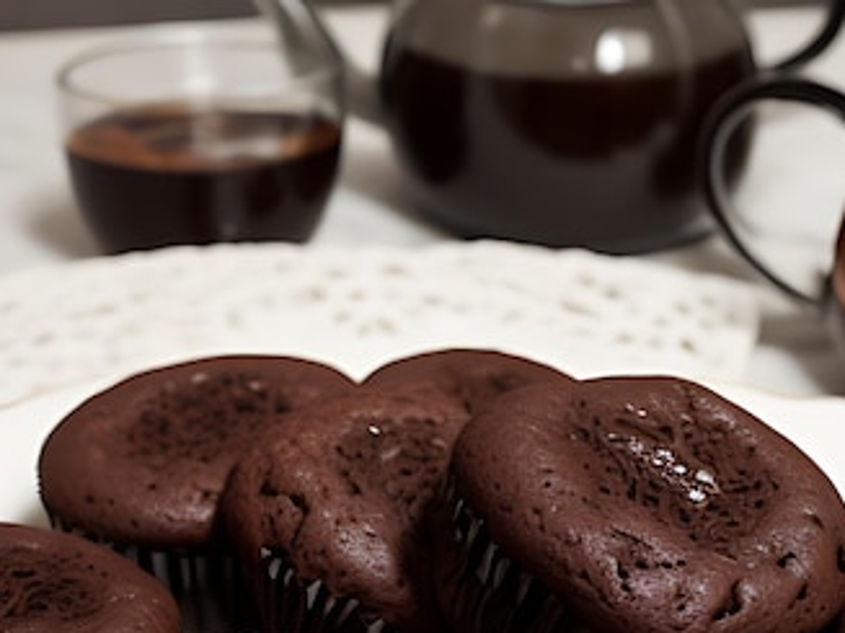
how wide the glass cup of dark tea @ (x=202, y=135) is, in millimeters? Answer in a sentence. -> The width of the glass cup of dark tea @ (x=202, y=135) is 74 millimeters.
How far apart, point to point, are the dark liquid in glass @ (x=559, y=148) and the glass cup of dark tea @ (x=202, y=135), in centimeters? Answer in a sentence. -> The 3D distance between the dark liquid in glass @ (x=559, y=148) and the glass cup of dark tea @ (x=202, y=135) comes to 9.5 centimeters.
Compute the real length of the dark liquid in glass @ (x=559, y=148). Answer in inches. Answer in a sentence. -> The actual length of the dark liquid in glass @ (x=559, y=148) is close to 3.6 inches.
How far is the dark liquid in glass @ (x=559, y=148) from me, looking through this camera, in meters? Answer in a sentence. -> The dark liquid in glass @ (x=559, y=148) is at a depth of 0.840 meters.
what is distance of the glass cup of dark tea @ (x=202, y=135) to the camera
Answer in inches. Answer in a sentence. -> The range from the camera to the glass cup of dark tea @ (x=202, y=135) is 33.6 inches.
